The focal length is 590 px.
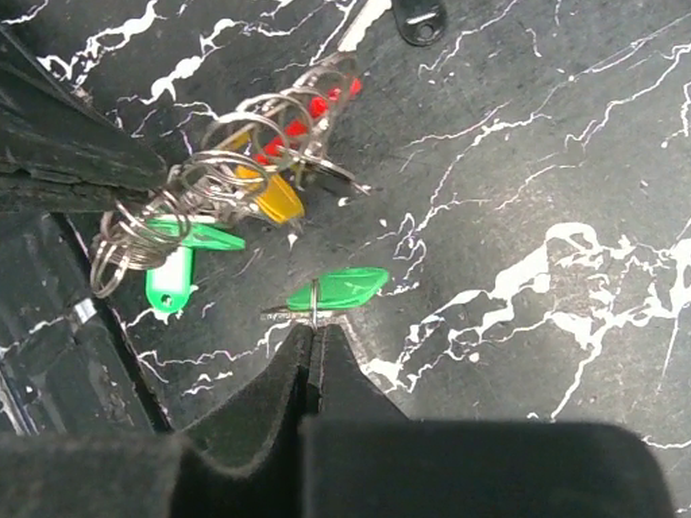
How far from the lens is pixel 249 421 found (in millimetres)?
82

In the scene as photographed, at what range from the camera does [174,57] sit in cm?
28.2

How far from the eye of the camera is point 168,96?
283 mm

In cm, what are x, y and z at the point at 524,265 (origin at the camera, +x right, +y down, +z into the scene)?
(7.8, 0.3, 25.4)

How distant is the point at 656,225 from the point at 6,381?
320 mm

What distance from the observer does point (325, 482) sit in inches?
1.24

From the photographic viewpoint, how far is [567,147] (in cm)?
25.1

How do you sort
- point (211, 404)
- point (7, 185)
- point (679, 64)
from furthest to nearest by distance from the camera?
1. point (211, 404)
2. point (679, 64)
3. point (7, 185)

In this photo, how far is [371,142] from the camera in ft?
0.872

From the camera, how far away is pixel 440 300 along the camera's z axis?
10.26 inches

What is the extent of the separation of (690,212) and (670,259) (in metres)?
0.021

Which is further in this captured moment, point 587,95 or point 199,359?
point 199,359

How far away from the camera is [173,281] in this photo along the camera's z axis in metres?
0.278

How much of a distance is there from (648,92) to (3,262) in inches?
12.52

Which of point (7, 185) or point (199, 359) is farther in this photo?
point (199, 359)

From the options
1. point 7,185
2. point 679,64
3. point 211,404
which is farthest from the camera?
point 211,404

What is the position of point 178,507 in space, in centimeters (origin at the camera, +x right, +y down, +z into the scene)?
(-1.0, 1.5, 3.4)

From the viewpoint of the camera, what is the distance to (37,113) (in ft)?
0.394

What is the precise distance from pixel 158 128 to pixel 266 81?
0.058m

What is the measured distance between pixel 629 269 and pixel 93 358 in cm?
25.6

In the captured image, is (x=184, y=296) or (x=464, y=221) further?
(x=184, y=296)

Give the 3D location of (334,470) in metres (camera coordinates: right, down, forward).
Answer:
(-0.001, 0.012, 0.032)

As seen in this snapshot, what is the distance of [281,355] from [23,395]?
0.243 metres
